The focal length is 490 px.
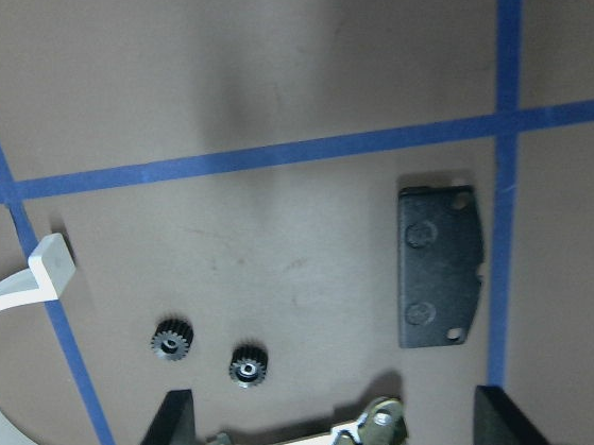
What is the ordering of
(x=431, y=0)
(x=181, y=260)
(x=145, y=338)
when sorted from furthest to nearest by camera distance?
(x=145, y=338) → (x=181, y=260) → (x=431, y=0)

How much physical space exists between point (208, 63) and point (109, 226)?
3.87 inches

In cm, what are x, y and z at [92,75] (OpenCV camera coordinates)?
(-9.1, -6.6, 22.0)

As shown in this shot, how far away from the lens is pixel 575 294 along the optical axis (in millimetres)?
257

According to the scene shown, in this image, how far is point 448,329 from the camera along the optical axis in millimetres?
258

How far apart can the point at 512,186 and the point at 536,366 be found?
0.112 m

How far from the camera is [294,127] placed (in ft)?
0.745

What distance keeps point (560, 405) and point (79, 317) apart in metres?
0.281

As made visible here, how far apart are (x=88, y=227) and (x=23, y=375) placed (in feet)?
0.370

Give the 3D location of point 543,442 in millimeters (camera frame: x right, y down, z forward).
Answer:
(57, 51, 115)

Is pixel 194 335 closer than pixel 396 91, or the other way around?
pixel 396 91

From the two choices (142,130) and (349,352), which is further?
(349,352)

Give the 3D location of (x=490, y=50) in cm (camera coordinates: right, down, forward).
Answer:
(8.2, -7.3, 21.0)

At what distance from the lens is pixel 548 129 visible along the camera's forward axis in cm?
22.3

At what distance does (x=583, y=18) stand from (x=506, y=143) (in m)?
0.058

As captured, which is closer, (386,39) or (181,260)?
(386,39)

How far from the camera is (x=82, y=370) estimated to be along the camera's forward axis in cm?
28.9

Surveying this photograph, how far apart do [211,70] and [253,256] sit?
0.094 meters

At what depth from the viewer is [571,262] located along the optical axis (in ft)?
0.820

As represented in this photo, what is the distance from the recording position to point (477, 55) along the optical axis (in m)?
0.211

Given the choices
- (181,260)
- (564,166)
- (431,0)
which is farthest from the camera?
(181,260)

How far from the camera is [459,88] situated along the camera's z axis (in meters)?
0.217

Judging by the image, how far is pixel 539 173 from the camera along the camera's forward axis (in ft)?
0.760
